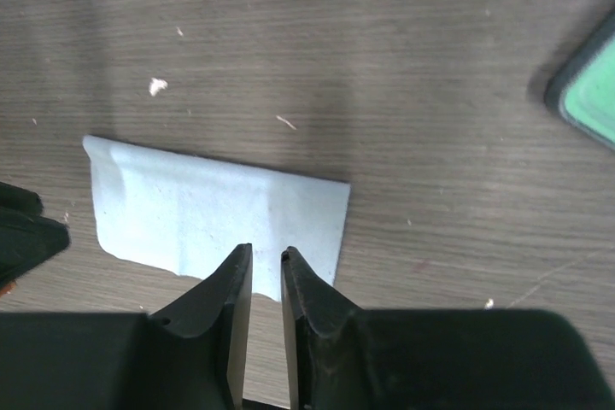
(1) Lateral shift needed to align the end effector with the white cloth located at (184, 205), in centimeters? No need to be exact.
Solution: left: 4 centimeters
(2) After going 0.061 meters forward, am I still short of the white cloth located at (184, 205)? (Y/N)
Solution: N
